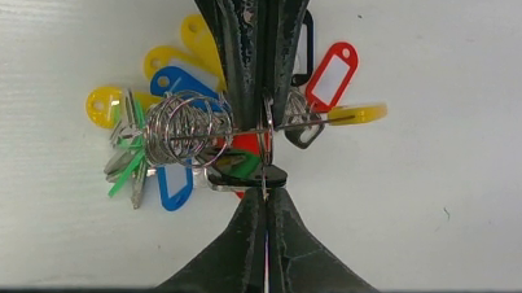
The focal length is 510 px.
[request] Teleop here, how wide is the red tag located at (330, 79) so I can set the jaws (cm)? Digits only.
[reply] 2.2
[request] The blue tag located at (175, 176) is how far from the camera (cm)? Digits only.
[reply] 27.6
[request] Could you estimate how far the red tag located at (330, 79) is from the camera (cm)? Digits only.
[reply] 31.2
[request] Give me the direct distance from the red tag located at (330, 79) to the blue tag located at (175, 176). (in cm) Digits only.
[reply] 11.2
